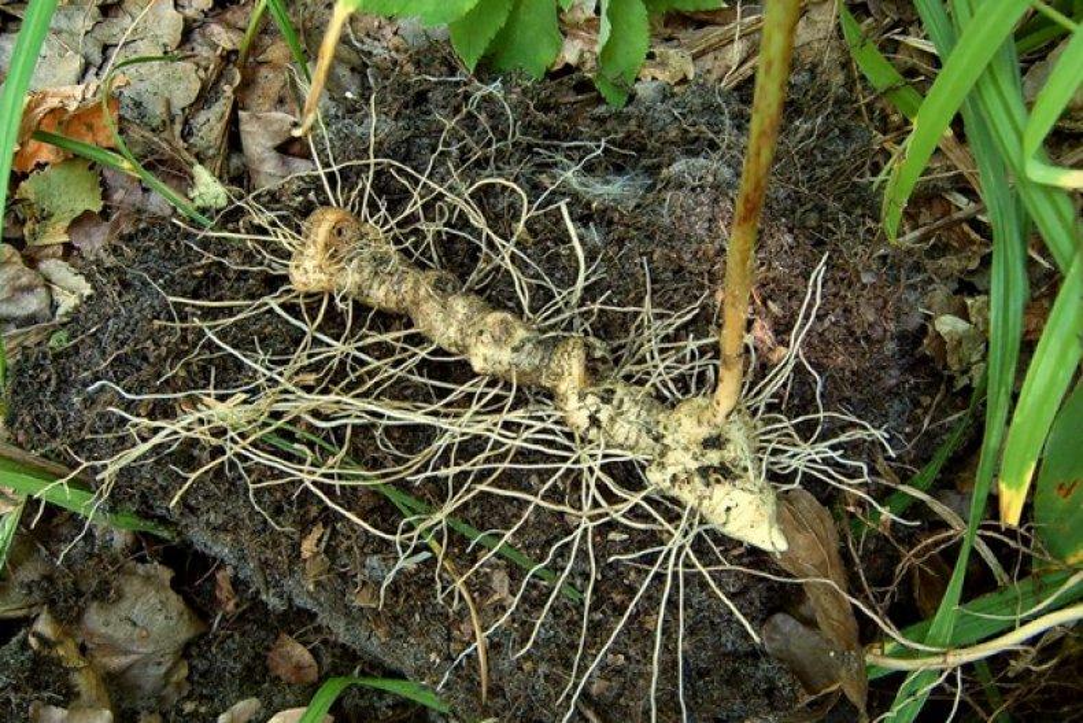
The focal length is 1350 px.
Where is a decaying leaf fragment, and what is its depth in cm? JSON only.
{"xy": [821, 593], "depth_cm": 28.4}
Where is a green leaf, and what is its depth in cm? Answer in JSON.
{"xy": [58, 199], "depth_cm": 32.9}
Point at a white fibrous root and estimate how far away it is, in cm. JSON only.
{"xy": [553, 368], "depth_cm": 29.4}
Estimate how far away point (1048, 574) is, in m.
0.281
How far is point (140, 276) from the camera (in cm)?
31.4
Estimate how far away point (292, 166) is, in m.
0.329
